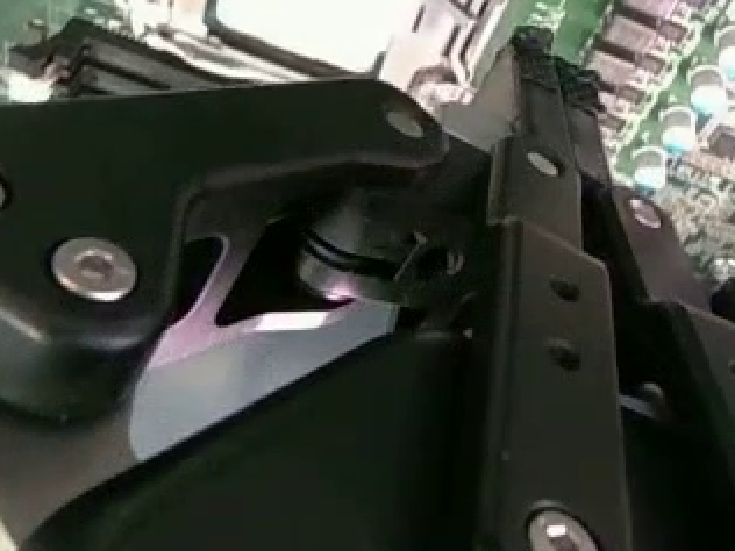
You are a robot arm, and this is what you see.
1. Give the depth of point (70, 138) relative to the camera. Measure in m.
The camera depth at point (70, 138) is 0.086 m.
2. Give the depth of point (480, 354) relative to the camera. Measure in m.
Looking through the camera, point (480, 354) is about 0.082 m away.
3. So how far away from us is point (487, 270) in this picture (m)?
The camera is separated from point (487, 270) by 0.093 m.
4. what depth is point (726, 475) at
Measure in m.
Seen from the camera, point (726, 475) lies at a depth of 0.078 m.
